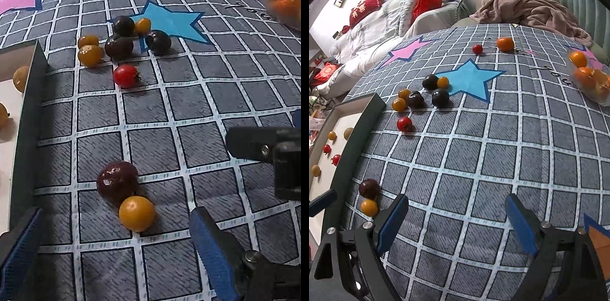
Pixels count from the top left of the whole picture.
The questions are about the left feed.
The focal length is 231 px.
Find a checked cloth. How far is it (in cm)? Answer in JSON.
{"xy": [190, 124], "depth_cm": 17.5}
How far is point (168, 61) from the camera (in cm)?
21.5
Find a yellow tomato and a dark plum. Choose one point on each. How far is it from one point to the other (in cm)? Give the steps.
Yellow tomato: at (136, 213), depth ≈ 12.8 cm
Dark plum: at (117, 182), depth ≈ 13.7 cm
Difference in the image plane ≈ 2.0 cm
Depth difference = 13.7 − 12.8 = 0.9 cm
Total distance = √(difference in the image plane² + depth difference²) = √(2.0² + 0.9²) = 2.2 cm
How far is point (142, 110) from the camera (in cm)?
18.6
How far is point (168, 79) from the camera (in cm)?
20.2
